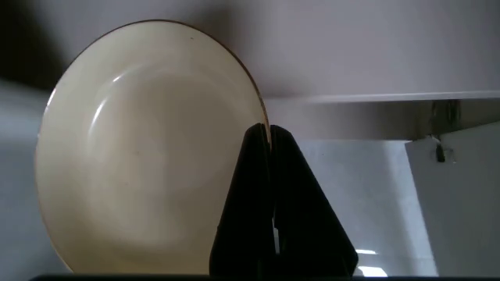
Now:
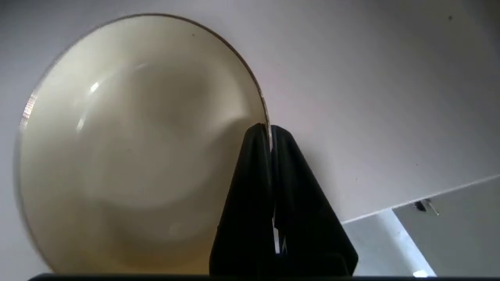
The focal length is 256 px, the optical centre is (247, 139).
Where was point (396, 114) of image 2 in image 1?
[462, 54]
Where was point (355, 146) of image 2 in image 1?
[420, 69]
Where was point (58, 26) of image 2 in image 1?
out of view
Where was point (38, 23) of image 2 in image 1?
out of view
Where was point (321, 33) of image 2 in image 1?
out of view
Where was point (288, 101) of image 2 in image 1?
[380, 23]
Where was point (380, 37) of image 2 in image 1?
out of view
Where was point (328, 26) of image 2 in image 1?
out of view
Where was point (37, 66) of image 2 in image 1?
out of view
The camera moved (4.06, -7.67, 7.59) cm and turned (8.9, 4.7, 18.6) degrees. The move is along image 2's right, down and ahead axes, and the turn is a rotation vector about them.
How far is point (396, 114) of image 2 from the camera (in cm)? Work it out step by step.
Match in image 1: (462, 54)
Lens distortion: small
With the camera's turn undone = (462, 54) rotated by (-8.9, -4.7, -18.6) degrees = (391, 46)
Parallax in y = 46 − 114 = -68 px
Pixels from centre = 46 − 139 = -93 px
Depth = (focal length × move down − pixels from centre × move ahead) / parallax = (256 × (-7.67) − (-93) × 7.59) / (-68) = (-1963.52 − (-705.87)) / (-68) = -1257.65 / (-68) = 18.5 cm
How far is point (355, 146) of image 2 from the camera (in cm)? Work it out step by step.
Match in image 1: (420, 69)
Lens distortion: small
With the camera's turn undone = (420, 69) rotated by (-8.9, -4.7, -18.6) degrees = (363, 69)
Parallax in y = 69 − 146 = -77 px
Pixels from centre = 69 − 139 = -70 px
Depth = (focal length × move down − pixels from centre × move ahead) / parallax = (256 × (-7.67) − (-70) × 7.59) / (-77) = (-1963.52 − (-531.3)) / (-77) = -1432.22 / (-77) = 18.6 cm
